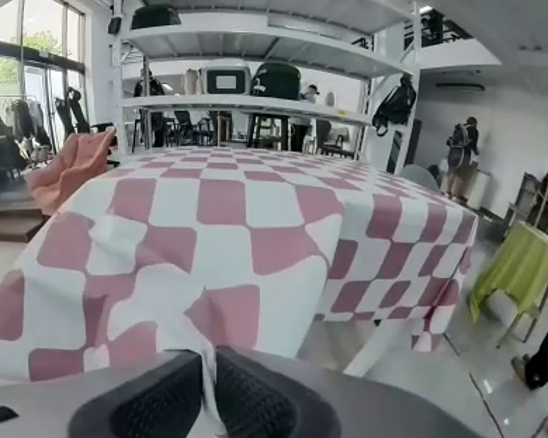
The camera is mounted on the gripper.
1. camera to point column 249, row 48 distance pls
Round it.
About 1.36 metres.
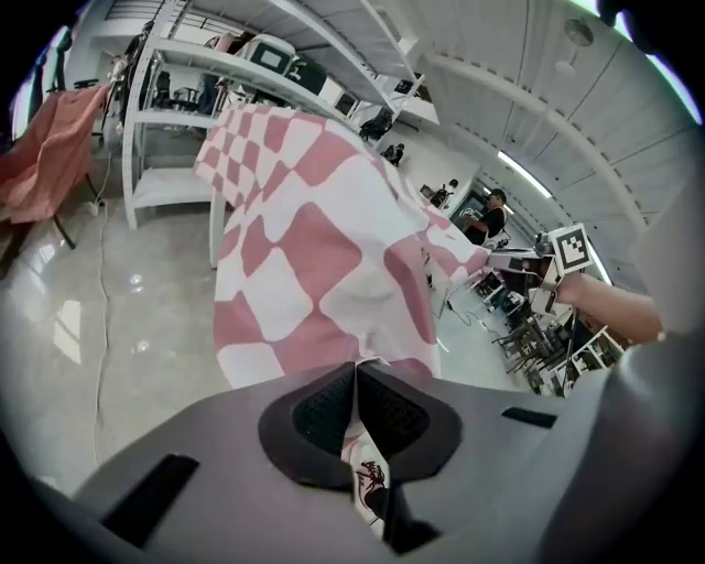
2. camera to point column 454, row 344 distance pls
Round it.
About 1.50 metres.
